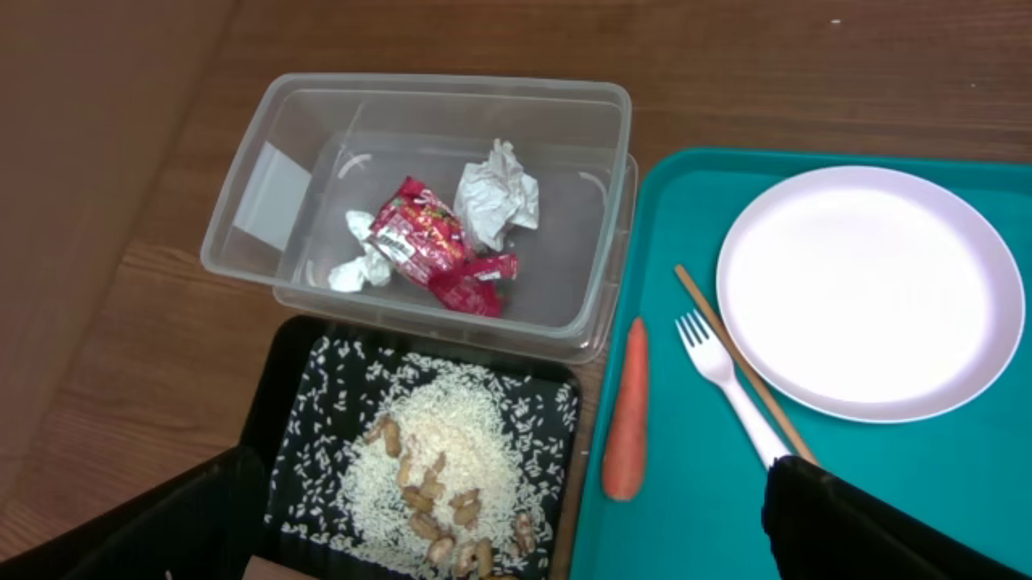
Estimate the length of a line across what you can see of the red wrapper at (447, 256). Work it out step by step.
Actual span: about 12.1 cm
Edge pixels: (384, 206), (501, 299)
Apparent span = sqrt((501 - 384)^2 + (299 - 206)^2) = 149 px
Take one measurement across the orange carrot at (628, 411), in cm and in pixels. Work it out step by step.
Actual span: about 13.1 cm
Edge pixels: (621, 500), (637, 317)
Apparent span = sqrt((637 - 621)^2 + (500 - 317)^2) = 184 px
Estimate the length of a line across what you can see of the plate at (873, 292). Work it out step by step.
Actual span: about 18.3 cm
Edge pixels: (870, 168), (870, 421)
Apparent span = 421 - 168 = 253 px
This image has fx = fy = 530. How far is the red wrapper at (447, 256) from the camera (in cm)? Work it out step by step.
Distance = focal length * actual span / apparent span = 530 * 12.1 / 149 = 43.0 cm
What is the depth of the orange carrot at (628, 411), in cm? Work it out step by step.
Distance = focal length * actual span / apparent span = 530 * 13.1 / 184 = 37.7 cm
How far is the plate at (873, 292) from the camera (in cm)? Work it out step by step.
Distance = focal length * actual span / apparent span = 530 * 18.3 / 253 = 38.3 cm
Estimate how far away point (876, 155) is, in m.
0.405
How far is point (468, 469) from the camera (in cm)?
40.3
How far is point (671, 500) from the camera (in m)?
0.366
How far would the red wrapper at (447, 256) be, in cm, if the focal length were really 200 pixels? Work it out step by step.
Distance = focal length * actual span / apparent span = 200 * 12.1 / 149 = 16.2 cm
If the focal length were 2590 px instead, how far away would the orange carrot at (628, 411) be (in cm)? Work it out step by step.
Distance = focal length * actual span / apparent span = 2590 * 13.1 / 184 = 184.4 cm
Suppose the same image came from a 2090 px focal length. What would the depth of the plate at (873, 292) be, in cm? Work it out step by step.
Distance = focal length * actual span / apparent span = 2090 * 18.3 / 253 = 151.2 cm
